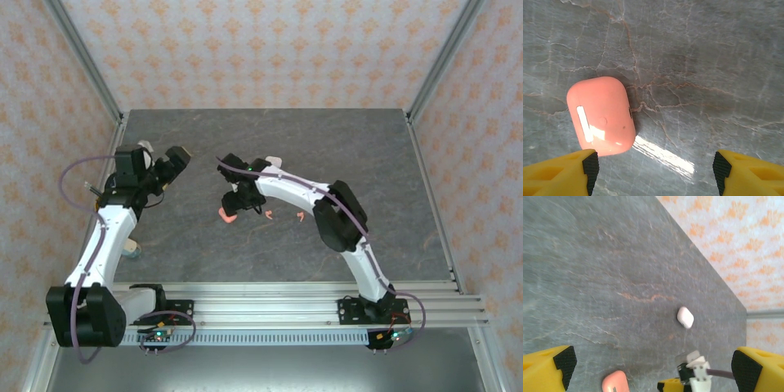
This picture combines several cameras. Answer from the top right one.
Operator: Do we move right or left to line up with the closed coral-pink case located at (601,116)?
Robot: left
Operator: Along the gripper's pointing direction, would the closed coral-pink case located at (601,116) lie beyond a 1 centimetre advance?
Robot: yes
